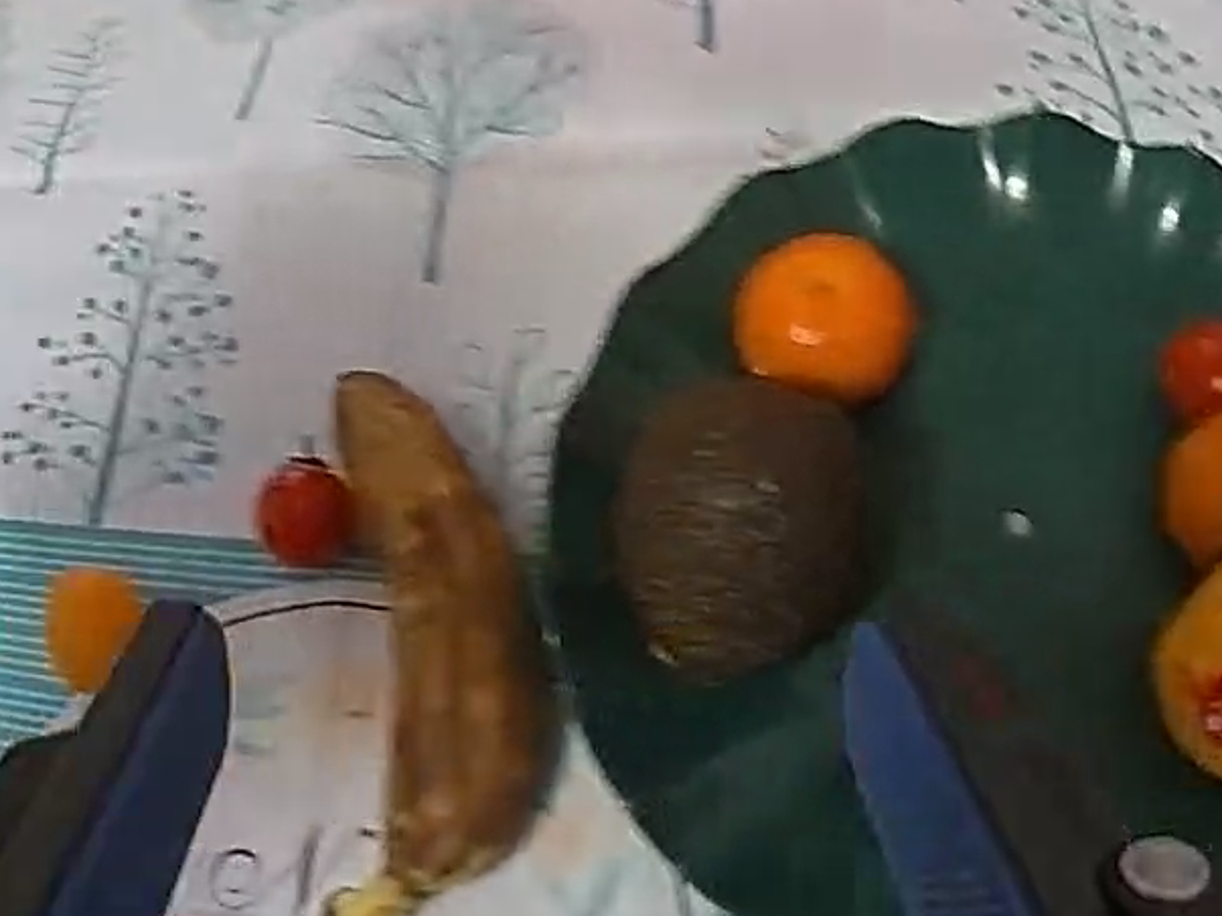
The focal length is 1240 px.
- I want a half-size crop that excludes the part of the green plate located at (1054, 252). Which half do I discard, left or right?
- Right
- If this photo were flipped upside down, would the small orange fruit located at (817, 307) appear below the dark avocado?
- Yes
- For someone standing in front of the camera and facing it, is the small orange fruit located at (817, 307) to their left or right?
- Left
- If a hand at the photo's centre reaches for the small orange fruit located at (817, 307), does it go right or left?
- Right
